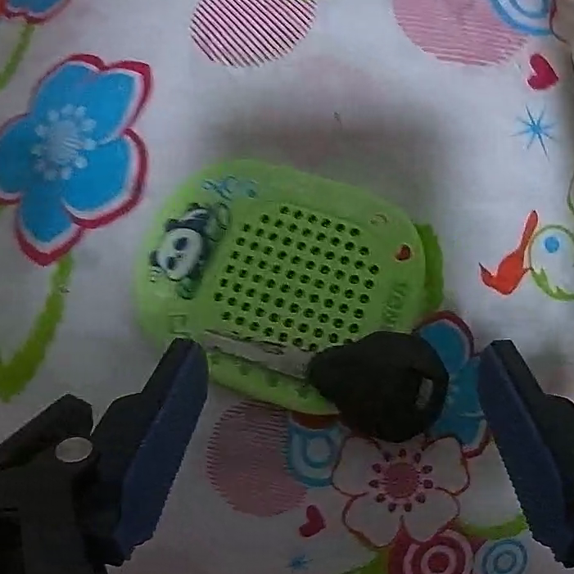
The black-headed key won't move. To reach it, does the green panda soap dish at (281, 270) go up or down in the image? down
Horizontally, relative to the green panda soap dish at (281, 270), is the black-headed key left or right in the picture? right
Does the green panda soap dish at (281, 270) have a width above 4.1 cm? Reply YES or NO. YES
